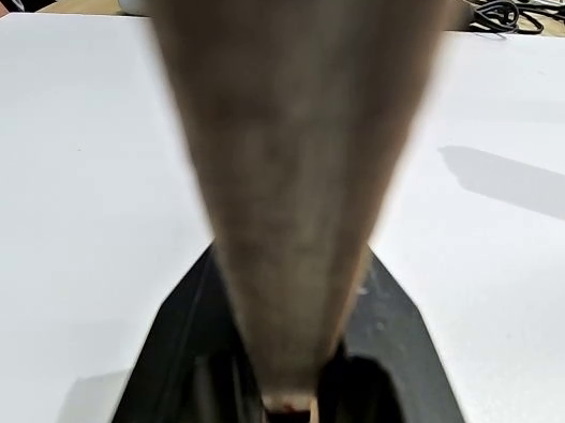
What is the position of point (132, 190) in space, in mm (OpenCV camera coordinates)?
(-77, -11, 170)

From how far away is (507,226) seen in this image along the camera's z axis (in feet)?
0.519

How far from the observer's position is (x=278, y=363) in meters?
0.059

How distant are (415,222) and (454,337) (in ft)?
0.191

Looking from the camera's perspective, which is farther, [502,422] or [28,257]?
[28,257]

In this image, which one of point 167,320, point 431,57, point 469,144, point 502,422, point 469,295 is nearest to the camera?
point 431,57

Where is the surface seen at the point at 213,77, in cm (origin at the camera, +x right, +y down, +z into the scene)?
(-0.7, -1.3, 3.2)

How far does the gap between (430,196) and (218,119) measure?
16.4cm

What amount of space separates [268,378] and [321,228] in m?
0.037

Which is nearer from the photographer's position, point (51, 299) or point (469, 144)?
point (51, 299)

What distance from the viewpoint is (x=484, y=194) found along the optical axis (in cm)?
17.5

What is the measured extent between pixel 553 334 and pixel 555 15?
1.957ft

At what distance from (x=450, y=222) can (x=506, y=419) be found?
8.5 cm

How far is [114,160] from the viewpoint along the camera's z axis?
18.8cm

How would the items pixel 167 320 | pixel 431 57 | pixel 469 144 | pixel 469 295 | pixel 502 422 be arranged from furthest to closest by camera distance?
pixel 469 144 → pixel 469 295 → pixel 502 422 → pixel 167 320 → pixel 431 57

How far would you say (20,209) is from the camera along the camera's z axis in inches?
6.25

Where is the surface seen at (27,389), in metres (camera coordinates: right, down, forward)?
(-0.079, 0.055, 0.104)

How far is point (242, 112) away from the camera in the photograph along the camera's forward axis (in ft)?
0.109

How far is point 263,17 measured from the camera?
0.029 metres

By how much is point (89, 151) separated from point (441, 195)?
201 mm

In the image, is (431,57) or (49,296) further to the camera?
(49,296)

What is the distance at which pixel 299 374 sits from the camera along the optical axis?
61 mm

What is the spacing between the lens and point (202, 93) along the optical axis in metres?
0.033
